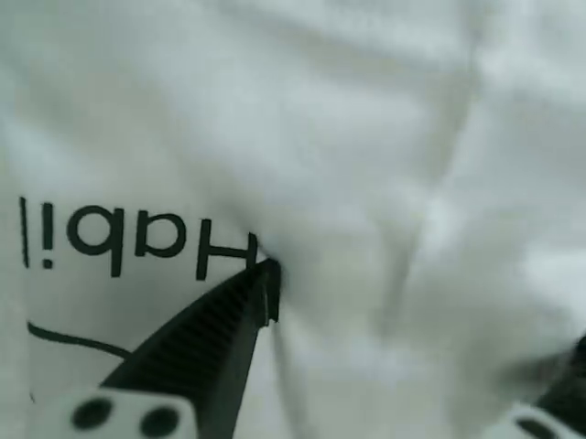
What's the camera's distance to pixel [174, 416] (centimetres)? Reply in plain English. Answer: Pixel [174, 416] appears at a camera distance of 8.0 centimetres.
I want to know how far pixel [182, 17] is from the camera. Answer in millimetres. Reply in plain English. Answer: In this image, the depth of pixel [182, 17] is roughly 114 millimetres.
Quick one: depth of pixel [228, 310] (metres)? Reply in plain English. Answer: Pixel [228, 310] is at a depth of 0.118 metres.
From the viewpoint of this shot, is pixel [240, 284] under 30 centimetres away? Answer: yes
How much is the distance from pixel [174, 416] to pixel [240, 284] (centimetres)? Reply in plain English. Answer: Pixel [174, 416] and pixel [240, 284] sit about 5.2 centimetres from each other.
